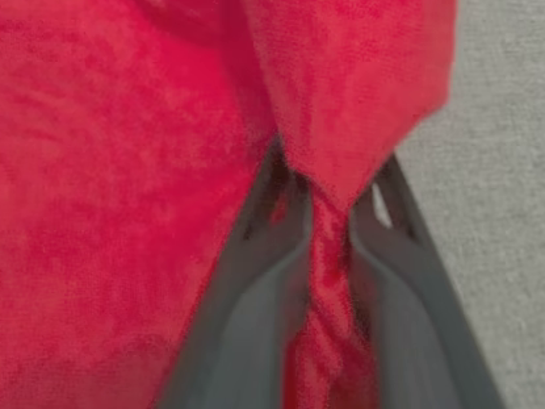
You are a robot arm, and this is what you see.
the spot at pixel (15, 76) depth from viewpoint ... 14.5 cm
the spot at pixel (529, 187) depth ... 17.1 cm
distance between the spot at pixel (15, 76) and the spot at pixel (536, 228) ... 13.4 cm
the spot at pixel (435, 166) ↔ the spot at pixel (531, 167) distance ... 2.9 cm
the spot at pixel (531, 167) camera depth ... 17.3 cm
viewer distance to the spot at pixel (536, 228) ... 16.8 cm
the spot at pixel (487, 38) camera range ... 18.4 cm
